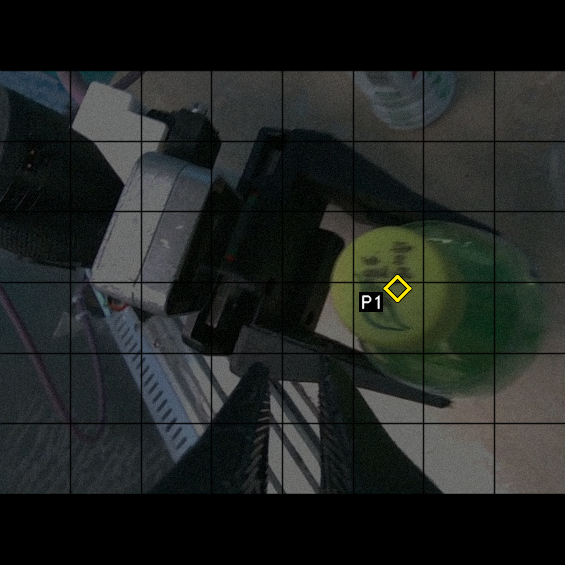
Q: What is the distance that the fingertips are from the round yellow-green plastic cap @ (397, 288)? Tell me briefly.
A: The round yellow-green plastic cap @ (397, 288) is 3.3 centimetres away.
